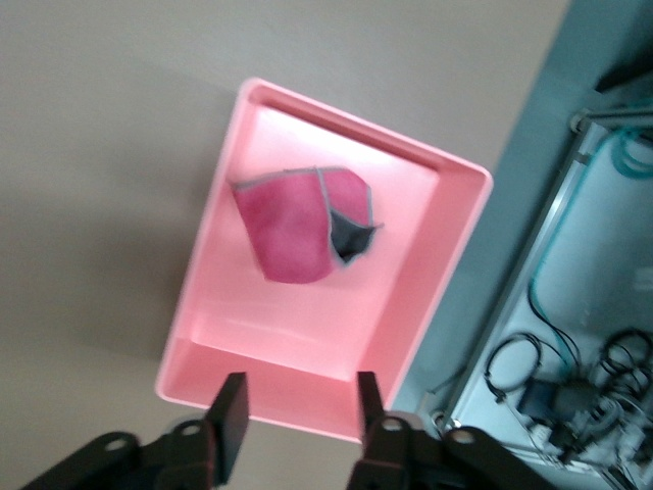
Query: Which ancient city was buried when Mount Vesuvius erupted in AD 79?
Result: Pompeii
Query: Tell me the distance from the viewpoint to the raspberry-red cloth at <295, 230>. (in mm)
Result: about 430 millimetres
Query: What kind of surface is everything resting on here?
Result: The container sits on a plain, smooth greyish-beige surface.
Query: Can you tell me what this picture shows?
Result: A robot gripper's view looks down on a plastic container with a folded piece of fabric inside, next to another area holding tangled cables and electronics.
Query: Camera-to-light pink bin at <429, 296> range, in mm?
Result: about 415 millimetres
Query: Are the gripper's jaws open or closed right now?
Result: The gripper is open, with a clear gap between its two black fingers.
